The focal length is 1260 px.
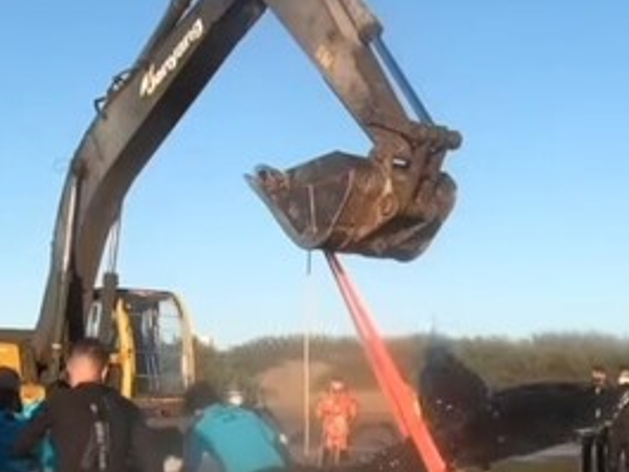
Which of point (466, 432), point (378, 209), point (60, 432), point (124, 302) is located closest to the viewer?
point (60, 432)

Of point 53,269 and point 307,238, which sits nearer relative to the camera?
point 307,238

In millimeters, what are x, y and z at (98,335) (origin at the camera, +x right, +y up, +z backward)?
(-2136, -984, -12285)

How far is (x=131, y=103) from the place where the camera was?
11.5 metres

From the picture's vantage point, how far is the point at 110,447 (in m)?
6.28

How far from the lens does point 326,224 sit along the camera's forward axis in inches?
350

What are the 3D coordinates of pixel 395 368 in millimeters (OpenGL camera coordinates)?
(644, -1070, -10066)

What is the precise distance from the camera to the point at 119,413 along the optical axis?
6.42m

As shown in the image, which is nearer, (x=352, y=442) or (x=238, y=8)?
(x=238, y=8)

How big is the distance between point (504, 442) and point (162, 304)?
482cm

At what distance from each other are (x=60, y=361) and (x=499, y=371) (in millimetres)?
5450

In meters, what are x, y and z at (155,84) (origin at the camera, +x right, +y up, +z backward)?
(-1.41, 1.34, -11.21)

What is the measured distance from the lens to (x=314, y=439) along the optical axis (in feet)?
47.1

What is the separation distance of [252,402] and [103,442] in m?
3.40

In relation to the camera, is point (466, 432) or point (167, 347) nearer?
point (466, 432)

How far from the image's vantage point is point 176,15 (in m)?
11.3

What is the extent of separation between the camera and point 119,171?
11843mm

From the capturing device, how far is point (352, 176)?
29.0ft

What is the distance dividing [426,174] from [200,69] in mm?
3237

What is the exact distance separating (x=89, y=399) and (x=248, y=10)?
17.6 ft

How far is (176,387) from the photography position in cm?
1415

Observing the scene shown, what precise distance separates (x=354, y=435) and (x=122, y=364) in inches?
110

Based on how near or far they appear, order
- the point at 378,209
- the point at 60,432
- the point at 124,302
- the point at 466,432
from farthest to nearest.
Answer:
the point at 124,302 → the point at 466,432 → the point at 378,209 → the point at 60,432
